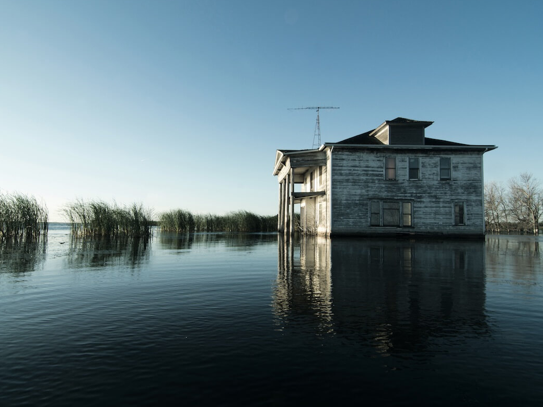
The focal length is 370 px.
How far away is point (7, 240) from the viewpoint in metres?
20.8

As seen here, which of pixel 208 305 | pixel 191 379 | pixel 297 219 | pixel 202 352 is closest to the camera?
pixel 191 379

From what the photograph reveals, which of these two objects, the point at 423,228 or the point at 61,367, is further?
the point at 423,228

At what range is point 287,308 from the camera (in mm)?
5036

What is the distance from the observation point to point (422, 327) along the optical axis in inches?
166

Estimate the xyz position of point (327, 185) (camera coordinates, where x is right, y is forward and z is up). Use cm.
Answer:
(375, 2459, 118)

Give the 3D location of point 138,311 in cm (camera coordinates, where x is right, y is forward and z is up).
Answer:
(-181, 492, -147)

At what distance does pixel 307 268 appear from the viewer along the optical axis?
9.21 metres

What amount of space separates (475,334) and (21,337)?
4.82m

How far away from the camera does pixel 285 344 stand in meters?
3.56

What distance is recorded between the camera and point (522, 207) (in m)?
49.7

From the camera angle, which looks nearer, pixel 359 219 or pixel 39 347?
pixel 39 347

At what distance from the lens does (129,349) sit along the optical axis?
3.42 metres

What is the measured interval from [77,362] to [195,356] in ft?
3.29

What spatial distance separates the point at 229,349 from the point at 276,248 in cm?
1290

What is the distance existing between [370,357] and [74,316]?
3674mm

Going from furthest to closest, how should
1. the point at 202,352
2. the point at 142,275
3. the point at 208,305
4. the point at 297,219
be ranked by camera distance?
1. the point at 297,219
2. the point at 142,275
3. the point at 208,305
4. the point at 202,352

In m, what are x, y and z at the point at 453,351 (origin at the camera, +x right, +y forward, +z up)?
(1.68, 3.42, -1.37)

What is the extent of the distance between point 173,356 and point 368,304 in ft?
9.85

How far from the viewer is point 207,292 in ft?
20.4

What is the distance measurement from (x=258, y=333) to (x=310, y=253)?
9.59 meters

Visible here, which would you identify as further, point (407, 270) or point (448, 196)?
point (448, 196)

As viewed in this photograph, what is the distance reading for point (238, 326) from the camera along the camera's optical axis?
4193mm
